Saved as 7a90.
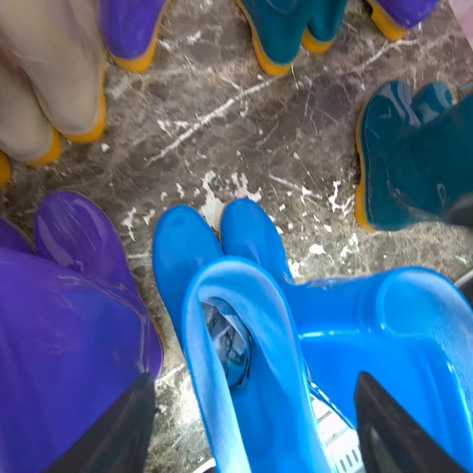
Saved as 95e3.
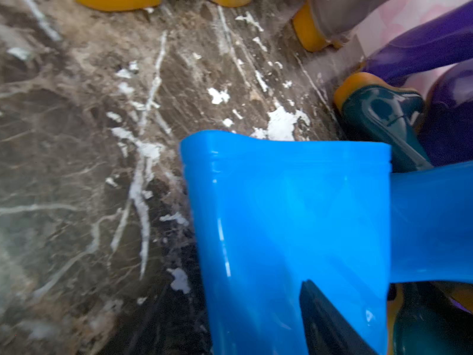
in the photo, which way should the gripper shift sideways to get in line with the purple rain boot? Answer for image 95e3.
Right
